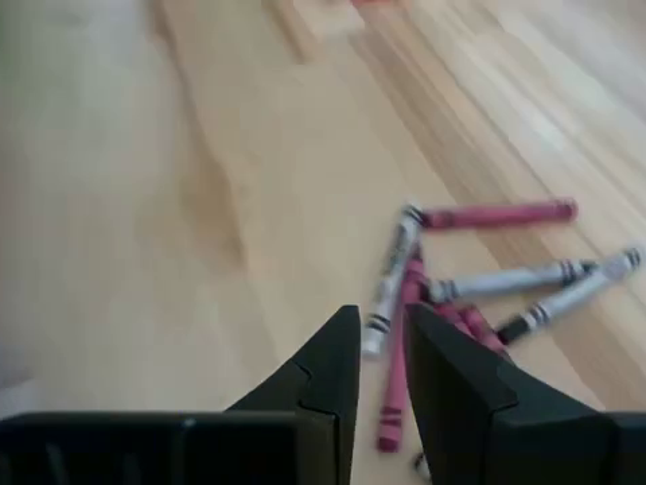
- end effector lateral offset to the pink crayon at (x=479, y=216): right: 5.6 centimeters
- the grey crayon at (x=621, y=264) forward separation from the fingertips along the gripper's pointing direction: 9.1 centimeters
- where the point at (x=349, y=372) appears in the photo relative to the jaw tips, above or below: below
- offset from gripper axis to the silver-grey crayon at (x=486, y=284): right: 5.0 centimeters and down: 2.6 centimeters
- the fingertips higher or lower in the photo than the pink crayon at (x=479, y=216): lower
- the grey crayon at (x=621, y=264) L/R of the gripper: right
